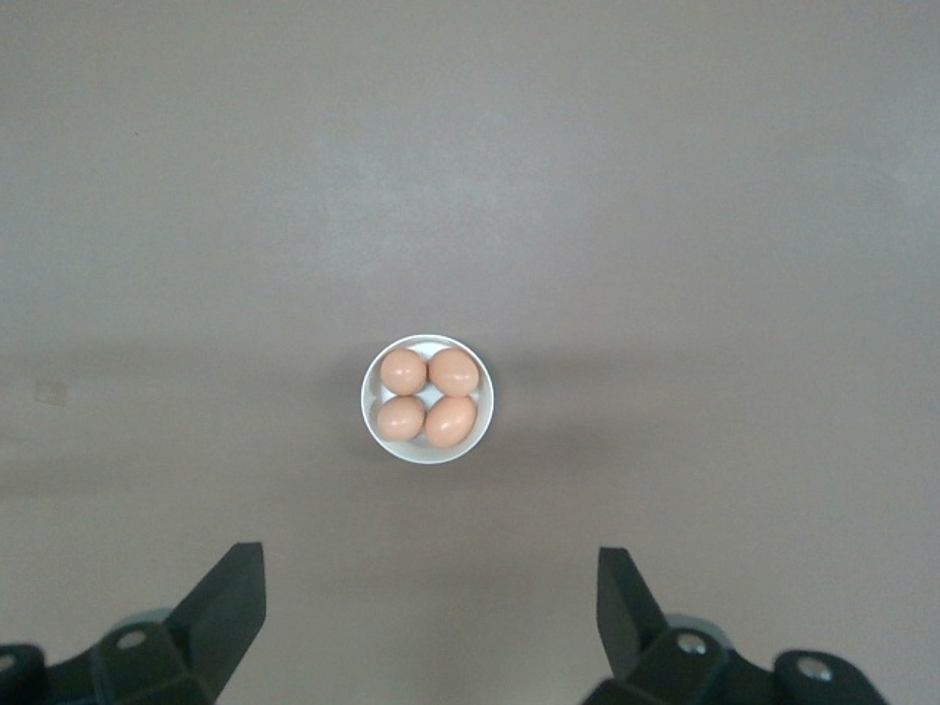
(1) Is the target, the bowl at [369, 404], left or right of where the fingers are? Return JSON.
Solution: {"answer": "left"}
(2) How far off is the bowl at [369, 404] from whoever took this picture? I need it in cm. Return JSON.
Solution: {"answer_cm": 52.1}
